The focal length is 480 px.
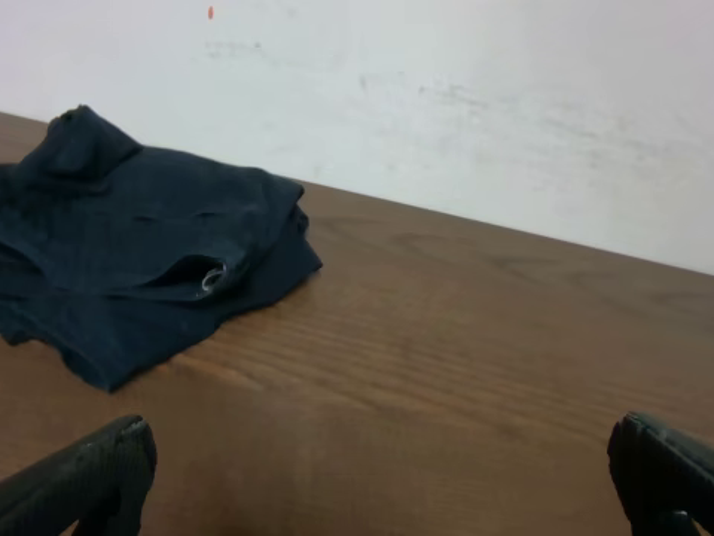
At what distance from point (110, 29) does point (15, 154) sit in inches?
6.75

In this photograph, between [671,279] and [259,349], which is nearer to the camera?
[259,349]

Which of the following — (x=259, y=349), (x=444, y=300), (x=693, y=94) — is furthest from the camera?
(x=693, y=94)

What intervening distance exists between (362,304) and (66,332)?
0.714 ft

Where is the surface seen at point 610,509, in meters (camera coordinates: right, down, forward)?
(0.158, 0.151, 0.290)

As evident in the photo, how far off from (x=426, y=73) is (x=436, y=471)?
0.424 metres

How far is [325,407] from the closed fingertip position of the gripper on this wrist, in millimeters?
232

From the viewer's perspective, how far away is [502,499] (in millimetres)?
282

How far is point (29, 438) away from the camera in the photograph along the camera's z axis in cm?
26.2

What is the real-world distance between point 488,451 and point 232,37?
495 mm

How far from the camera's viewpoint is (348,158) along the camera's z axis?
0.599m

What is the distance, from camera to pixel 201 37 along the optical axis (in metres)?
0.546

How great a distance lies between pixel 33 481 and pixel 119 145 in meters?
0.472

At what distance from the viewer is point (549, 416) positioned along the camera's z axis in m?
0.348

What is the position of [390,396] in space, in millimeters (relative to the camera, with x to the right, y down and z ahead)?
(24, 90, 336)

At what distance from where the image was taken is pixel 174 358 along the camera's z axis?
12.94 inches

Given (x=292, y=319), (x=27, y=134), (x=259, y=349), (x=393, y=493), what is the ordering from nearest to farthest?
(x=393, y=493), (x=259, y=349), (x=292, y=319), (x=27, y=134)

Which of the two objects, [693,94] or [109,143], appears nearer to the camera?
[109,143]

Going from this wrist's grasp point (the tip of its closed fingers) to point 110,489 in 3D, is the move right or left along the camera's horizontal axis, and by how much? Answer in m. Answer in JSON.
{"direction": "left", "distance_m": 0.046}

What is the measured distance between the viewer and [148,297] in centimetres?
32.4

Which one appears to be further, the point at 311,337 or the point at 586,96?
the point at 586,96

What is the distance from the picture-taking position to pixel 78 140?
0.436m

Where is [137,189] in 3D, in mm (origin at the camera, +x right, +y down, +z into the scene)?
(-196, -70, 445)

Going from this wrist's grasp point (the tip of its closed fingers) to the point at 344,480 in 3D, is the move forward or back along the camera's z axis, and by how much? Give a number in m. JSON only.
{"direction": "forward", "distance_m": 0.180}

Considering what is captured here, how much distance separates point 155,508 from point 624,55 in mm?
589

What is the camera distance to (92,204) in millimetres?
419

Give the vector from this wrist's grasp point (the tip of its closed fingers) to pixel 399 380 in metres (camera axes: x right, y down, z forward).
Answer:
(0.027, 0.048, 0.256)
